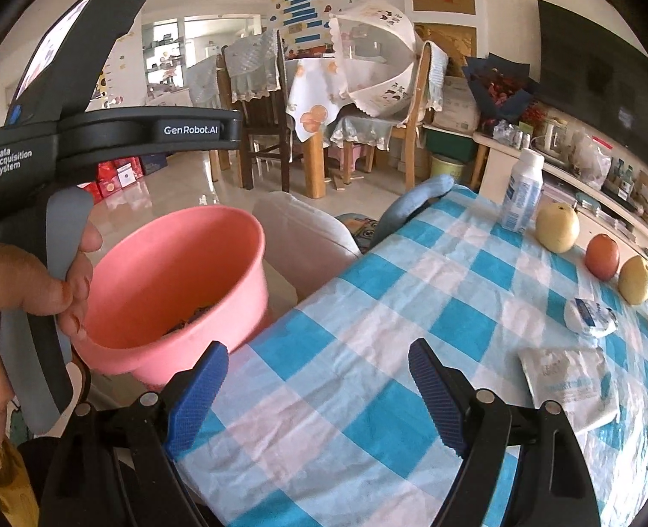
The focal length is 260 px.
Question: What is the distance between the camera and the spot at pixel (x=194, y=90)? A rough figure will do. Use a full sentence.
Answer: Seen from the camera, the spot at pixel (x=194, y=90) lies at a depth of 126 centimetres.

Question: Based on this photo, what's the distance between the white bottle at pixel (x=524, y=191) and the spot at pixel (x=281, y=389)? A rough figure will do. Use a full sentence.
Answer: The distance of the white bottle at pixel (x=524, y=191) from the spot at pixel (x=281, y=389) is about 41 centimetres.

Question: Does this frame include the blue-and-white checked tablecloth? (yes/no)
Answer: yes

